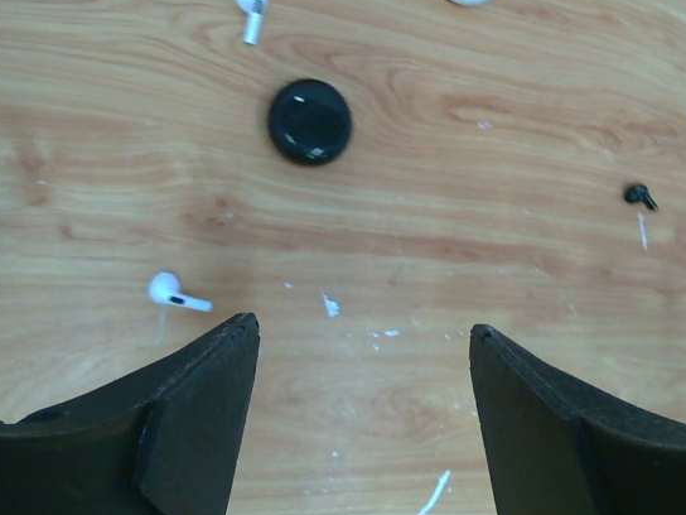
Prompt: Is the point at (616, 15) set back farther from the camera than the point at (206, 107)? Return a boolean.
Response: true

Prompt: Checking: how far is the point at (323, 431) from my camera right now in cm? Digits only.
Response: 28.5

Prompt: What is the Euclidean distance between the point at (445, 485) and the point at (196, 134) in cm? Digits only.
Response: 25.9

